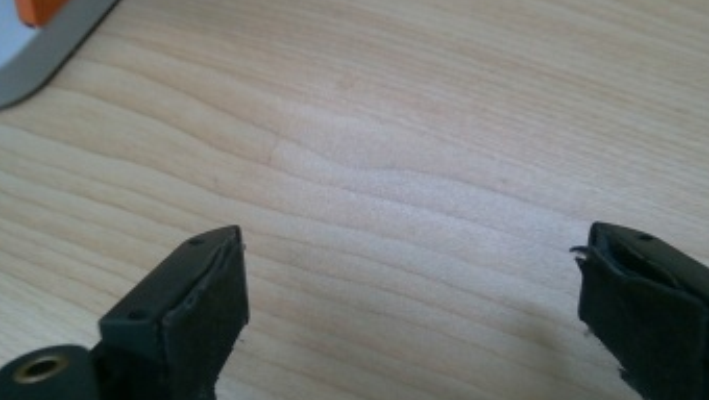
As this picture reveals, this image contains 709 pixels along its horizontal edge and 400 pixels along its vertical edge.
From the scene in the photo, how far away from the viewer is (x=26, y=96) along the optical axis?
164 mm

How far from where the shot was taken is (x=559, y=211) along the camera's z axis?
0.406 ft

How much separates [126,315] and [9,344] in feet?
0.297

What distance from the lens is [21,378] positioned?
5.8 centimetres

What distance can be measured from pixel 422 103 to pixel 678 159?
0.252ft

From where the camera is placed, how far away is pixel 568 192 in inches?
4.95

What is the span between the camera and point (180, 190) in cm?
14.0

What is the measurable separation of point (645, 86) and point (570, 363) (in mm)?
91

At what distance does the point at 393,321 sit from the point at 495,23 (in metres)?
0.107

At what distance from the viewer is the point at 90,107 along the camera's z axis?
0.158 metres

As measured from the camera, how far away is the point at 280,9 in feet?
0.555

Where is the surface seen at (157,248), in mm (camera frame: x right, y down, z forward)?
(-56, 14, 133)

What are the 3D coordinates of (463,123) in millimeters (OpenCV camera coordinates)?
(34, -23, 139)

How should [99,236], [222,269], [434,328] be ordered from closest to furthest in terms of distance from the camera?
1. [222,269]
2. [434,328]
3. [99,236]

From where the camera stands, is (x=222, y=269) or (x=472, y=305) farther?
(x=472, y=305)

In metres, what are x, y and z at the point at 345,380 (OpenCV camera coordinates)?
(-0.002, 0.045, 0.111)

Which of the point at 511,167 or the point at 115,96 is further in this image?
the point at 115,96

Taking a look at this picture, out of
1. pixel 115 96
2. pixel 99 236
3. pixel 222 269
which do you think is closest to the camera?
pixel 222 269

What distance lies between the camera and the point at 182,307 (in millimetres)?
68

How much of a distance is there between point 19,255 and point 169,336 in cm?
10.3

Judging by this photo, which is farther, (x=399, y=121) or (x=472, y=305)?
(x=399, y=121)

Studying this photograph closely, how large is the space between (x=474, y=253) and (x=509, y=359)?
0.094ft

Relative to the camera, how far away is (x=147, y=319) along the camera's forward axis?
0.203ft
